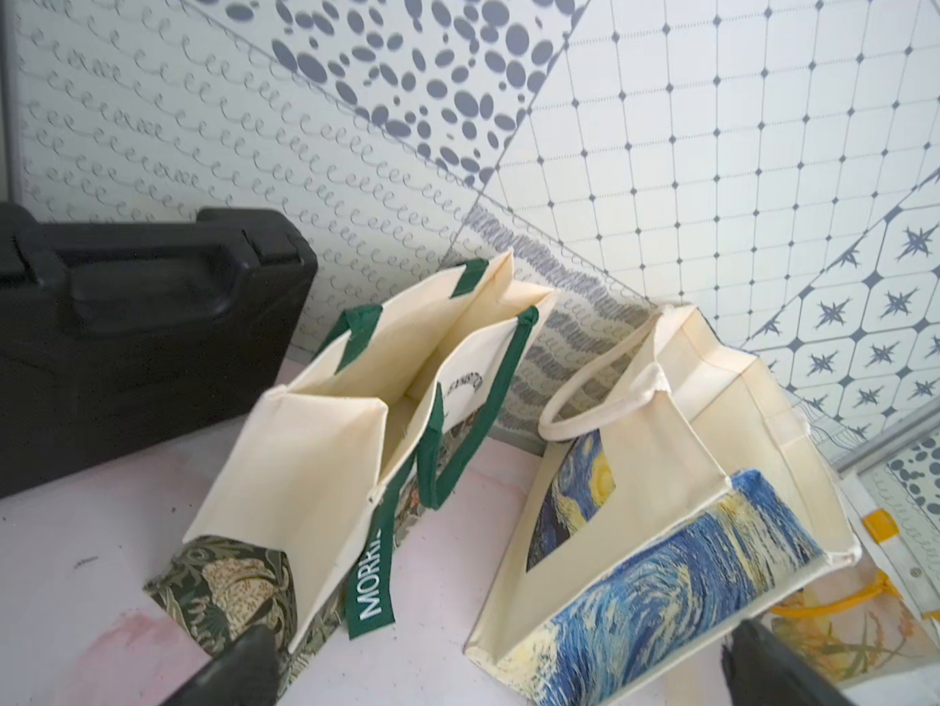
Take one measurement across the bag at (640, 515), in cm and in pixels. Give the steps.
True size: about 40.1 cm
Edges: (475, 627), (793, 412)
Size in the image = sqrt((793 - 475)^2 + (627 - 412)^2) = 384 px
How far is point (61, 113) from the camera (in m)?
0.400
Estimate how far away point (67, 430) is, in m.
0.312
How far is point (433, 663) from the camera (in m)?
0.421
